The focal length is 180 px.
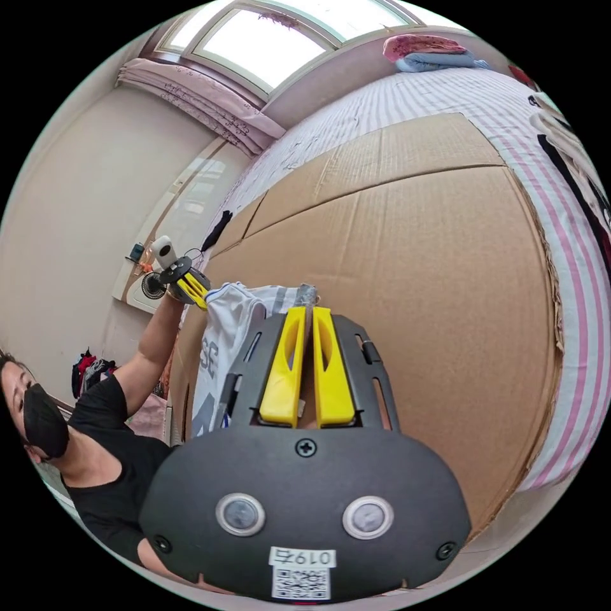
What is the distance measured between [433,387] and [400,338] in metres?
0.062

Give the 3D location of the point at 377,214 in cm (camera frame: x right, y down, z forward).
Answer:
(11.6, -15.4, 25.3)

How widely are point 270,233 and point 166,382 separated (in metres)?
1.626

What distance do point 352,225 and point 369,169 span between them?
17.2 centimetres

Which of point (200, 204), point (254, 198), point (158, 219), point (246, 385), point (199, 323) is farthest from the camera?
point (200, 204)

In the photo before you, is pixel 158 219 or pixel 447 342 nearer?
pixel 447 342

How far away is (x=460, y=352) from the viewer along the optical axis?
12.6 cm

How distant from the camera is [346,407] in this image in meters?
0.063

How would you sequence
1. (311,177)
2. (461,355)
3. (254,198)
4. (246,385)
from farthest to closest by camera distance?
1. (254,198)
2. (311,177)
3. (461,355)
4. (246,385)

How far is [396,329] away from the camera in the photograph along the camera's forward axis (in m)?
0.180

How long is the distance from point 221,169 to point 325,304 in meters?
2.709

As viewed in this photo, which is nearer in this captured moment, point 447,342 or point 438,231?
point 447,342

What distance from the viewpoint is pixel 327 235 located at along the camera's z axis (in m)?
0.318

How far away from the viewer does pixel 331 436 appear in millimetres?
47

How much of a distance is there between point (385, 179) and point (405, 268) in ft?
0.681

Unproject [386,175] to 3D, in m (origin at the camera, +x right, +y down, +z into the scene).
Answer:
(0.155, -0.258, 0.264)

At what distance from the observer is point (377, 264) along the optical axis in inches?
8.85

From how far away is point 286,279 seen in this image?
359 millimetres

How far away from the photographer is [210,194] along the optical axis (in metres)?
1.780

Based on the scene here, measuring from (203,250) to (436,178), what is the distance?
5.789ft

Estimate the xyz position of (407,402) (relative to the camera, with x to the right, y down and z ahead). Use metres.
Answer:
(0.100, 0.091, 0.145)

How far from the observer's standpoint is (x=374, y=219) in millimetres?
253

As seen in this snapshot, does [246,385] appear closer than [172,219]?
Yes
